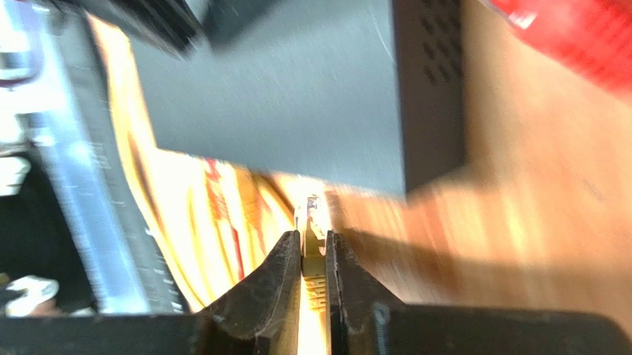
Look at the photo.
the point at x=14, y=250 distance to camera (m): 0.83
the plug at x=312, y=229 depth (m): 0.16
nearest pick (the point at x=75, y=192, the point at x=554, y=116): point at x=554, y=116
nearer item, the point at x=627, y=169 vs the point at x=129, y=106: point at x=627, y=169
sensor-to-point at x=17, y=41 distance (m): 0.64
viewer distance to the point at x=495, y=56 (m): 0.09
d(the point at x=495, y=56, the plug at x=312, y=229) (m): 0.09
